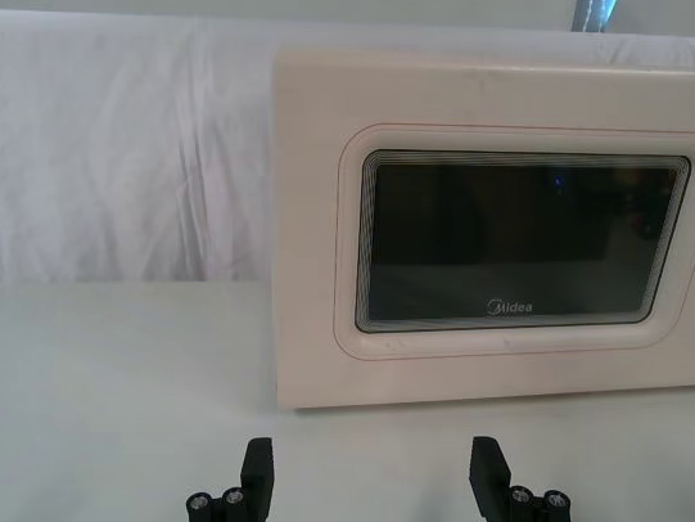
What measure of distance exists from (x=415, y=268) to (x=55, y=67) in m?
0.52

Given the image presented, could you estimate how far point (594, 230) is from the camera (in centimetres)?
36.0

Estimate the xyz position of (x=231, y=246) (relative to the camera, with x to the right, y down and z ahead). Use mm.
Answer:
(-157, -20, 690)

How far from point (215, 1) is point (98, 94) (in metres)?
0.32

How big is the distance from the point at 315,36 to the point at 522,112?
388mm

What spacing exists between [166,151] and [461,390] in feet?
1.55

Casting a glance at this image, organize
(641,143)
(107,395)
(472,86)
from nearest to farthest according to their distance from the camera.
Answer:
(472,86), (641,143), (107,395)

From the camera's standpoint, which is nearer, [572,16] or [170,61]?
[170,61]

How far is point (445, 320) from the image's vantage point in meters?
0.37

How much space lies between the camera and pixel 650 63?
0.66m

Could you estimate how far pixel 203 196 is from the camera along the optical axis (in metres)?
0.66

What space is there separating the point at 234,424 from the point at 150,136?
1.346 feet

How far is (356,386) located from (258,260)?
14.43 inches

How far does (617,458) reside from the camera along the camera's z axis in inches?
13.77

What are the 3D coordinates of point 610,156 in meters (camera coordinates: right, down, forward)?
(0.173, -0.068, 0.336)

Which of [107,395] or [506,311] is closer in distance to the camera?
[506,311]

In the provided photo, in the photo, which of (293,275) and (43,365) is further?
(43,365)

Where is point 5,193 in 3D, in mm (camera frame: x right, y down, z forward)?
(-433, -85, 639)

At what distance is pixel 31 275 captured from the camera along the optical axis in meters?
0.67

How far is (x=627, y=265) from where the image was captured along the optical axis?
0.38 metres

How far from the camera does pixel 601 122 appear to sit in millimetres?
322

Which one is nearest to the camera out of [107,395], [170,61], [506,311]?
[506,311]

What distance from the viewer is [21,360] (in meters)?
0.45
